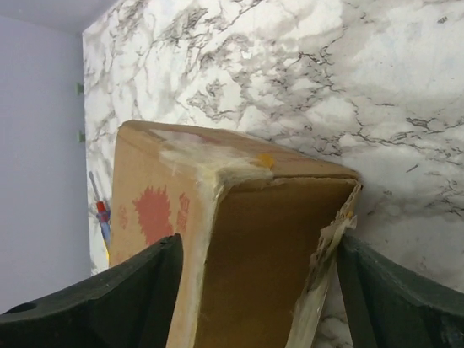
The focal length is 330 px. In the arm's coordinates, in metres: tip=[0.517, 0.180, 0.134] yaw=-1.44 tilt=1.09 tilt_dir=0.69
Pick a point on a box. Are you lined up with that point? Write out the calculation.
Box: pixel (259, 211)
Spot straight below the gripper: (384, 224)
Offset right in the picture ≈ -0.014 m
Offset up in the picture ≈ 0.014 m
Picture right, in the arm's axes = (cos(yaw), sin(yaw)) = (cos(-1.44), sin(-1.44)) = (0.130, -0.991)
Picture up, in the arm's axes = (-sin(yaw), cos(yaw)) = (0.991, 0.130)
Move = offset right · picture right + offset up · picture up = -0.014 · (0.130, -0.991) + 0.014 · (0.991, 0.130) = (0.012, 0.016) m
Target = tip + move = (0.517, 0.180) + (0.012, 0.016) = (0.529, 0.196) m
Length of the move = √(0.012² + 0.016²) = 0.02000 m
Lined up (within 0.02 m)? 0.02000 ≥ 0.02, so no
